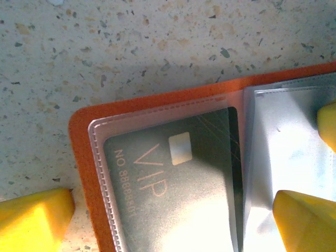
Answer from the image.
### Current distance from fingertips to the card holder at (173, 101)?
approx. 0.047m

